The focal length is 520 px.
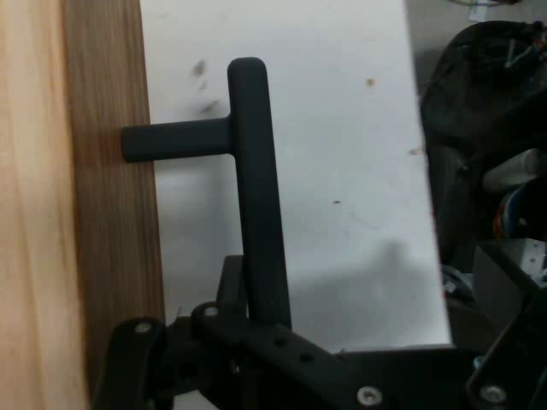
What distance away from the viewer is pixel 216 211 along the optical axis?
0.236m

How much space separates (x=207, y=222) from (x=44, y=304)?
0.421ft

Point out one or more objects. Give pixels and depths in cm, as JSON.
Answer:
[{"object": "black handle", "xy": [256, 187], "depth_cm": 15.4}]

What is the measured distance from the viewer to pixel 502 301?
15.8 centimetres

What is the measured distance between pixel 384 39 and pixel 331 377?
184 millimetres

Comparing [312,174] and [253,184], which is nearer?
[253,184]

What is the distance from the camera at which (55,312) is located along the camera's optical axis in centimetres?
11.0

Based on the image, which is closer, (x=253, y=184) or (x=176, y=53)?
(x=253, y=184)

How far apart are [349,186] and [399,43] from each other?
0.235ft

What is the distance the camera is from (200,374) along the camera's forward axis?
0.419 feet

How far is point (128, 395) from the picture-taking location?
10.0 centimetres

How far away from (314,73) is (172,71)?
0.066 m

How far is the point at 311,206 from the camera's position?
0.771ft

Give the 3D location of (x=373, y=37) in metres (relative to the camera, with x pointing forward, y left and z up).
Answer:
(0.243, -0.047, 0.078)

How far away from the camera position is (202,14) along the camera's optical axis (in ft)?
0.803

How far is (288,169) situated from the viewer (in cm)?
23.7

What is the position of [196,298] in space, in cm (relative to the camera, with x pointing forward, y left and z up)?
(23.2, 3.5, -4.2)

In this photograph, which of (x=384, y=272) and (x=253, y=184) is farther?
(x=384, y=272)
